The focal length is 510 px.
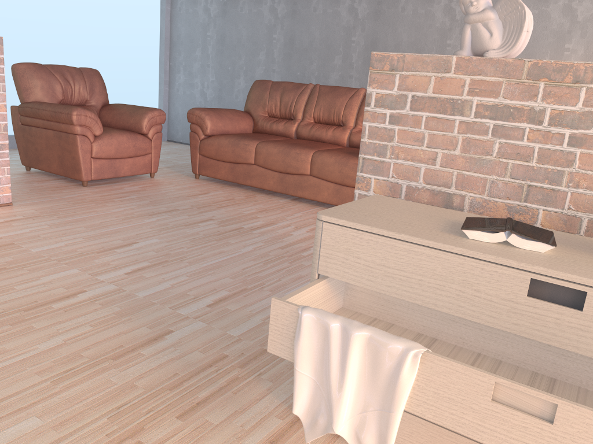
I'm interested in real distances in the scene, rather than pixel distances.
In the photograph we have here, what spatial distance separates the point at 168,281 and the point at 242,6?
4.86 metres

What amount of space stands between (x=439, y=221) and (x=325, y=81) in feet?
15.5

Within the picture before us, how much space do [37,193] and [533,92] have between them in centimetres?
347

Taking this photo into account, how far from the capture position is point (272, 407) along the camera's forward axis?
5.00ft

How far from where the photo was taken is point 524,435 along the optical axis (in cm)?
93

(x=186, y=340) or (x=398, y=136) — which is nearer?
(x=398, y=136)

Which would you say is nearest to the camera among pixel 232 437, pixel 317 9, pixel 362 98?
pixel 232 437

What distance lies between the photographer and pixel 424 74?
5.18 ft

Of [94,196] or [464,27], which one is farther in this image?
[94,196]

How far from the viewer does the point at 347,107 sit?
15.1 feet

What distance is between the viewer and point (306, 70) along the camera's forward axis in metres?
5.94

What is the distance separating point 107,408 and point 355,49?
4908 mm

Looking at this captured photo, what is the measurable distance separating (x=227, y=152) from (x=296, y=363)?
3529 millimetres

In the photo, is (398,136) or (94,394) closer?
(94,394)

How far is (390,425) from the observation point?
106 centimetres

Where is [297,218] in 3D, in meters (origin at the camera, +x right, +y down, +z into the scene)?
(0.01, -0.02, 3.72)

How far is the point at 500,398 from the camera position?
95cm

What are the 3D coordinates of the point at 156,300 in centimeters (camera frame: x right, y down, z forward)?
(-59, 33, 217)

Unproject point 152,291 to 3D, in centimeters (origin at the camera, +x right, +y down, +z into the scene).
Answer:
(-63, 30, 226)

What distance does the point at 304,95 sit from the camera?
4884 millimetres

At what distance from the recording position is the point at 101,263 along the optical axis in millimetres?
2529

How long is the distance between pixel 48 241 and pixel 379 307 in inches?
81.3

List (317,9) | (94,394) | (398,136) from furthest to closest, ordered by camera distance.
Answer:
(317,9) → (398,136) → (94,394)
